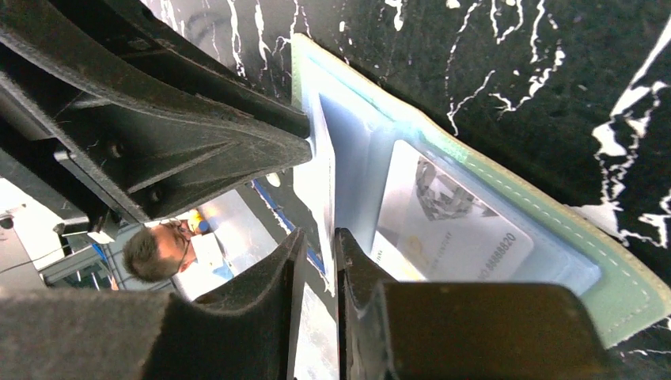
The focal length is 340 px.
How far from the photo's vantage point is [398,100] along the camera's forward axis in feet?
0.396

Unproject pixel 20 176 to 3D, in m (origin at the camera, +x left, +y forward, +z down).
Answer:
(0.107, 0.115, -0.006)

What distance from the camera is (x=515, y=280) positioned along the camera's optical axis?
103 mm

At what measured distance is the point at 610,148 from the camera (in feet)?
0.251

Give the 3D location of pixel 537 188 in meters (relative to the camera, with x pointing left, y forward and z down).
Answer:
(-0.056, 0.095, -0.002)

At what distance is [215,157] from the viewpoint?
0.147m

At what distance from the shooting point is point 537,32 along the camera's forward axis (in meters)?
0.078

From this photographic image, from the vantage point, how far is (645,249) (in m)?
0.079

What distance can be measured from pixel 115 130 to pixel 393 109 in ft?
0.334

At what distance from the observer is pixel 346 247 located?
0.115 m

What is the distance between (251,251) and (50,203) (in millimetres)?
367

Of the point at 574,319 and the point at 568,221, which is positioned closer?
the point at 574,319

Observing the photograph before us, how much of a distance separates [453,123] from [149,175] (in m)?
0.115

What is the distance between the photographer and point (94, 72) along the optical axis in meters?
0.100

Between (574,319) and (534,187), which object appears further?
(534,187)

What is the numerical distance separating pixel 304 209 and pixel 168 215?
0.116 m

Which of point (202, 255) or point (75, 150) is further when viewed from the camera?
point (202, 255)

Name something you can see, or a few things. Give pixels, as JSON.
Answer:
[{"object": "edge-on pale card", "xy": [323, 186]}]
